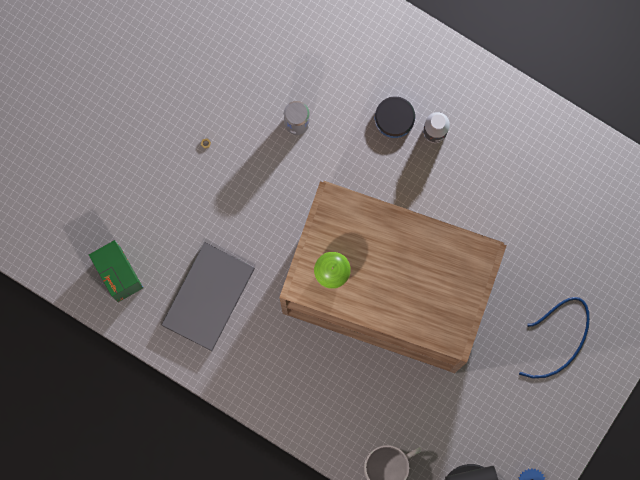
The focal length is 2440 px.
I need to know: is the spot at pixel (172, 211) over 7.9 m from the camera?
Answer: No.
I need to know: is the spot at pixel (276, 258) over 10 m from the camera?
Answer: No.
I need to know: is the can at (296, 117) over 4 m from the camera?
Answer: Yes.
I need to know: is the box at (116, 271) over 2.4 m from the camera?
Answer: Yes.
I need to know: is the spot at pixel (396, 102) over 10 m from the camera?
Answer: No.
